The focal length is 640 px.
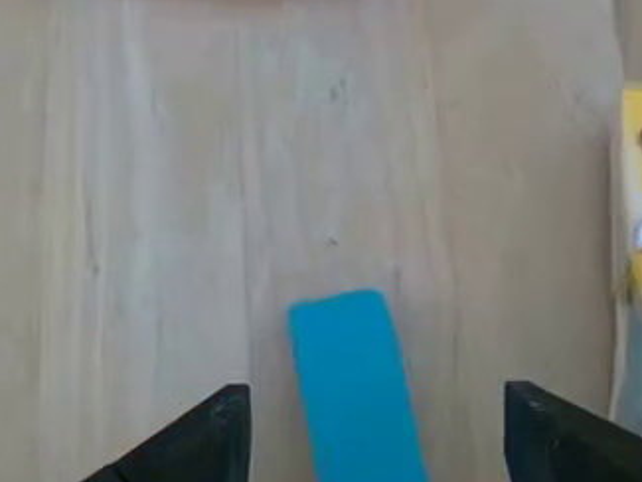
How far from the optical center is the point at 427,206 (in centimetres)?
15.6

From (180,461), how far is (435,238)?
0.095 metres

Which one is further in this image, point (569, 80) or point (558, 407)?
point (569, 80)

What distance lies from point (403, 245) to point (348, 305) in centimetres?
2.2

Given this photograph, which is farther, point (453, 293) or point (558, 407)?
point (453, 293)

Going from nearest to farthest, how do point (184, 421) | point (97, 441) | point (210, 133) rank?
point (184, 421) → point (97, 441) → point (210, 133)

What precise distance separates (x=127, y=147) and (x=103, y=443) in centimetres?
7.1

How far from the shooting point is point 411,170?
158 mm

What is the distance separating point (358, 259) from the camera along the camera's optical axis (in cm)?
15.2

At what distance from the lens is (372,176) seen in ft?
0.516

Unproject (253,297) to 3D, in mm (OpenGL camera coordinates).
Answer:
(-16, -13, -148)

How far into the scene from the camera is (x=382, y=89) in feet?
0.538

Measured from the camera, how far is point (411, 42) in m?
0.168

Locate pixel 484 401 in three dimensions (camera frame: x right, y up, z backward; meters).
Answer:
(0.037, -0.037, -0.143)

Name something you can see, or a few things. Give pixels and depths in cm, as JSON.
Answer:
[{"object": "eraser", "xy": [362, 433], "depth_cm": 13.0}]

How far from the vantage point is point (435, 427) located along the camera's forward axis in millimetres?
141

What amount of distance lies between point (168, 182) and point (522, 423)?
100 mm

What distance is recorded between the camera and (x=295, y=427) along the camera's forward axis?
140mm
